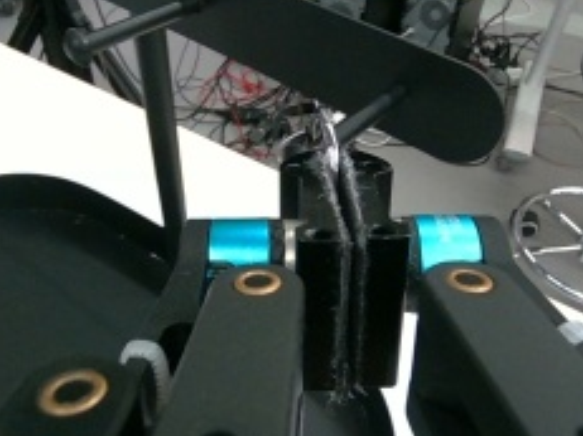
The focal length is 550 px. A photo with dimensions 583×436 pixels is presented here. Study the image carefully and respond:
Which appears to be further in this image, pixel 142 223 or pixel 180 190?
pixel 142 223

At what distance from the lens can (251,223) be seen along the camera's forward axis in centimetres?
9.7

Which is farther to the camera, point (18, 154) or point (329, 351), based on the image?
point (18, 154)

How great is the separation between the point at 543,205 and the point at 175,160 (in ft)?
3.957

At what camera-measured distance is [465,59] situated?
1.727 metres

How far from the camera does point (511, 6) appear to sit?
6.382ft

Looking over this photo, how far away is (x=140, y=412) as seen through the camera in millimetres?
59

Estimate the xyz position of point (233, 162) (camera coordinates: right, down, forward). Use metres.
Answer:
(-0.042, -0.040, 0.401)

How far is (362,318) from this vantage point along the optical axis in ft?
0.312

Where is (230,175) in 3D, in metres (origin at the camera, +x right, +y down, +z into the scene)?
(-0.043, -0.030, 0.390)

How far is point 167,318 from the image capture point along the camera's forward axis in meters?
0.080

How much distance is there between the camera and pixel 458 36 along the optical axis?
1.543 meters

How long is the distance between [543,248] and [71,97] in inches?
41.50

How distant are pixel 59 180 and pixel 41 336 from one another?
9.6 centimetres

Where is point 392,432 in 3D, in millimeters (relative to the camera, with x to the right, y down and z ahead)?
(41, 87, 221)

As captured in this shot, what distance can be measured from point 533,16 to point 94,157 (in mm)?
1982

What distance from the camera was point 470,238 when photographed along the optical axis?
3.67 inches

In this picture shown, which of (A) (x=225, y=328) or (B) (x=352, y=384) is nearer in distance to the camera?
(A) (x=225, y=328)

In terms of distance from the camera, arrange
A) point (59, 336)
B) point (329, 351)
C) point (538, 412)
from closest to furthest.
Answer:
1. point (538, 412)
2. point (329, 351)
3. point (59, 336)

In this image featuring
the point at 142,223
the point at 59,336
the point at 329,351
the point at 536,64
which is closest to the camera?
the point at 329,351

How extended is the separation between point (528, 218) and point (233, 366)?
129.6cm

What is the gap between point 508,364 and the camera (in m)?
0.060

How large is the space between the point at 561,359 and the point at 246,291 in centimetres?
3.9
